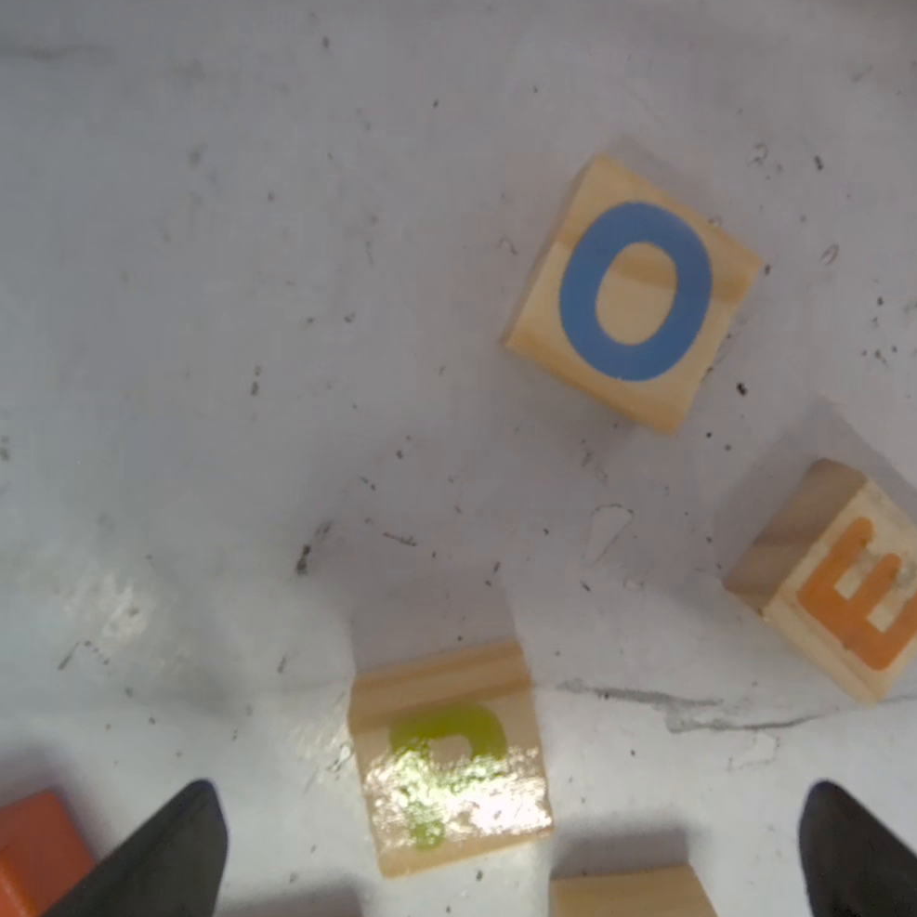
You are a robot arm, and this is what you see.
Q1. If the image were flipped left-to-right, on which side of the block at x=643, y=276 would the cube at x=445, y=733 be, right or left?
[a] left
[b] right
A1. [b] right

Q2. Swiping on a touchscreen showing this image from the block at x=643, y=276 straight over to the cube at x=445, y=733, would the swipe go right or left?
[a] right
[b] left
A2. [b] left

